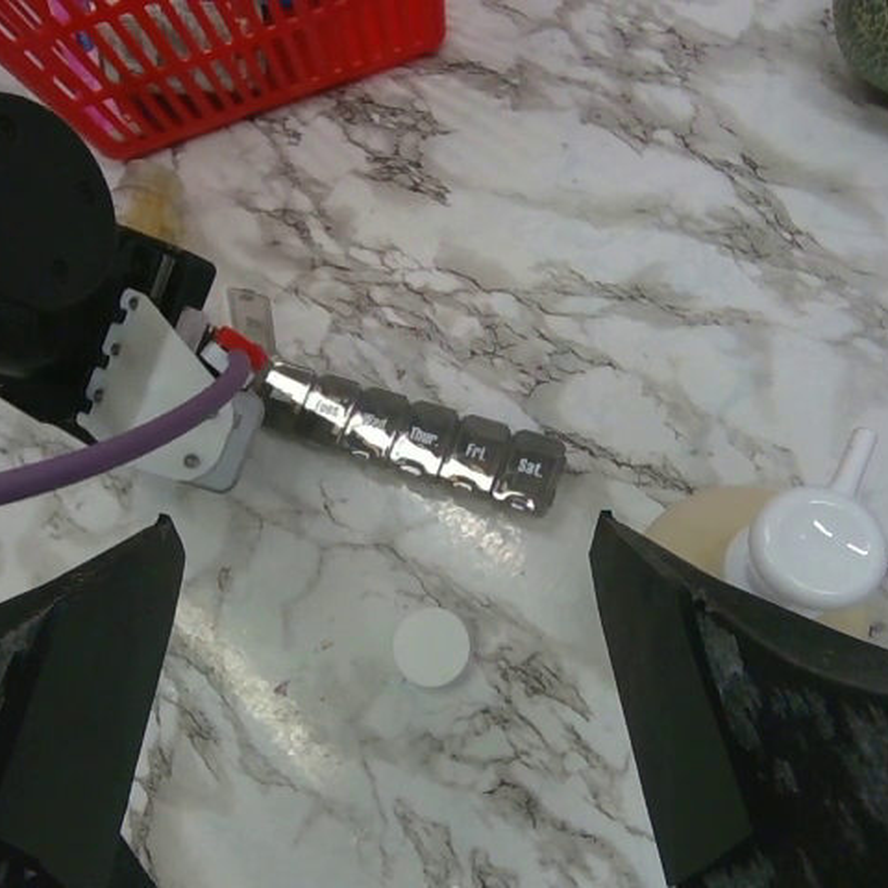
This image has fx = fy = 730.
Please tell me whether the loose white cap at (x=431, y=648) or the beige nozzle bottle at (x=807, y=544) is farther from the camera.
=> The loose white cap, it's more distant.
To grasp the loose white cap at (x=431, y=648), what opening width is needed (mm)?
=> I'd estimate 39 mm.
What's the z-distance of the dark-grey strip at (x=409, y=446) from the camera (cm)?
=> 38 cm or so.
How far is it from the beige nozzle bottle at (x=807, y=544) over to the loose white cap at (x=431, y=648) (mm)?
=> About 219 mm.
